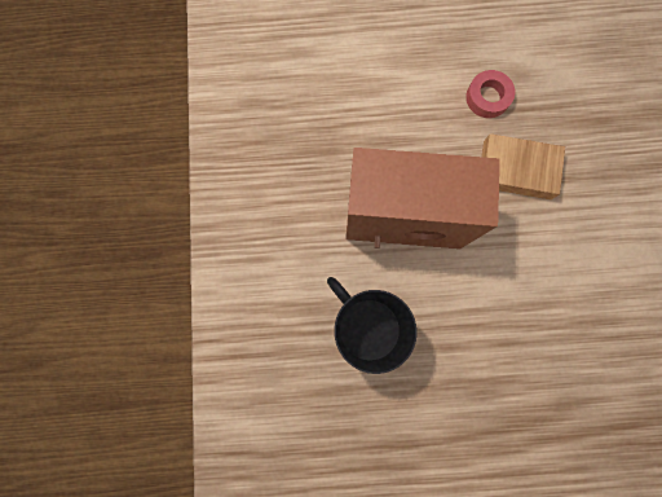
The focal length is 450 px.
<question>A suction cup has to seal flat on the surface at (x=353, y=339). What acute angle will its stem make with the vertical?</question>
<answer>~0°</answer>
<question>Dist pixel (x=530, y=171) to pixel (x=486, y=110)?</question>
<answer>~98 millimeters</answer>
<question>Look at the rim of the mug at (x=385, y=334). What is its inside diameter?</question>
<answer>~82 millimeters</answer>
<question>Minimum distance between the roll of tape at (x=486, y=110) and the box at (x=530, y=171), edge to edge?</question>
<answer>~33 millimeters</answer>
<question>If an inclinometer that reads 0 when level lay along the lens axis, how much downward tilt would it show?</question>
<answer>~81°</answer>
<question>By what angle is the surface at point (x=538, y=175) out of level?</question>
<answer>~0°</answer>
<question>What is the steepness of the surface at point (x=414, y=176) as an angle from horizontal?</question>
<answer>~0°</answer>
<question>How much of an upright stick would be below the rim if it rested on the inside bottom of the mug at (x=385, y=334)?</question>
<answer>~89 millimeters</answer>
